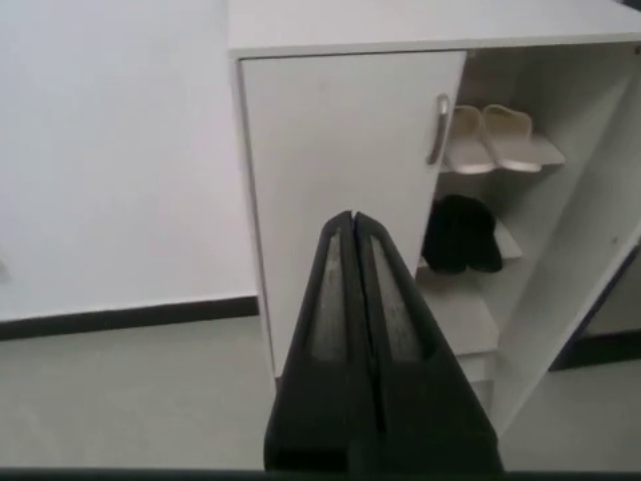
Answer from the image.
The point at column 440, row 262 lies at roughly 78.1 centimeters from the camera.
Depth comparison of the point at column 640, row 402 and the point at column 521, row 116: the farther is the point at column 640, row 402.
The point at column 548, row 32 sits 47.6 centimeters from the camera.
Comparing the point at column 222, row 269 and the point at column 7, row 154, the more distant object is the point at column 222, row 269.
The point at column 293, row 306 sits 68.0 centimeters from the camera.
